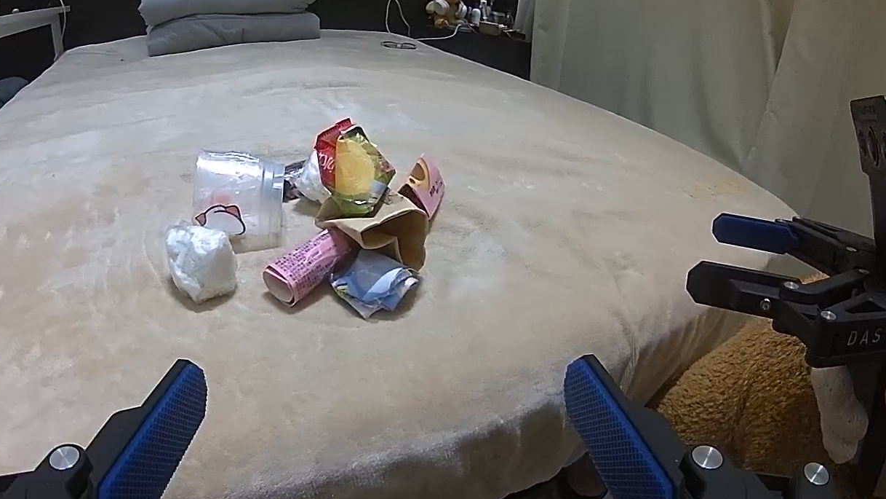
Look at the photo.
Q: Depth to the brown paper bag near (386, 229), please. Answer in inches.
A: Maybe 12.4 inches.
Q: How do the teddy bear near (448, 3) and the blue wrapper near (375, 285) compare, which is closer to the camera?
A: That would be the blue wrapper.
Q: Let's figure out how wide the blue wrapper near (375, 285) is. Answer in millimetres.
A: 46 millimetres
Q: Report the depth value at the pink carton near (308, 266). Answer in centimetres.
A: Looks like 30.9 centimetres.
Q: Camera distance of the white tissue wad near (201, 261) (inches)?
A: Roughly 11.3 inches from the viewpoint.
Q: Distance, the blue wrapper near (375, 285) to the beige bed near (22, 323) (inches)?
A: Looks like 10.4 inches.
